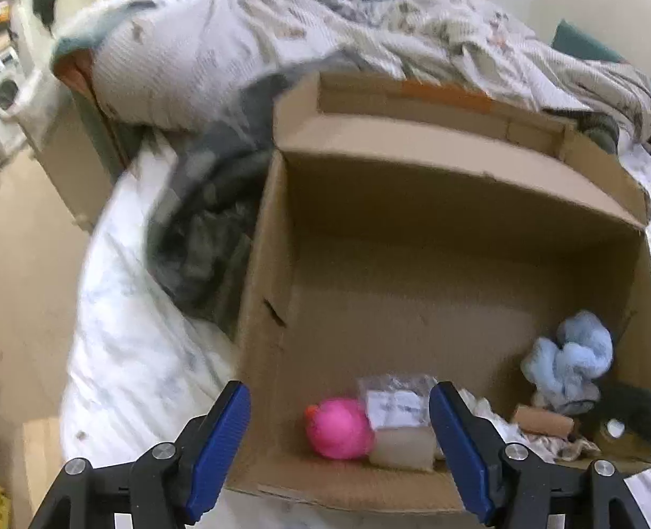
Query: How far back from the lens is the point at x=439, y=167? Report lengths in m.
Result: 0.177 metres
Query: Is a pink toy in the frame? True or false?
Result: true
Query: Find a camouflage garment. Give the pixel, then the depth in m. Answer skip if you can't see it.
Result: x=205, y=235, 0.259 metres
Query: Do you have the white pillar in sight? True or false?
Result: false
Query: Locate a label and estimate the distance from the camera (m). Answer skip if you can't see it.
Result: x=394, y=397, 0.213 metres
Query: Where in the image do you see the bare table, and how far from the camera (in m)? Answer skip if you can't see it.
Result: skip
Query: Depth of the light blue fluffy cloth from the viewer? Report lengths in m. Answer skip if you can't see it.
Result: 0.171 metres
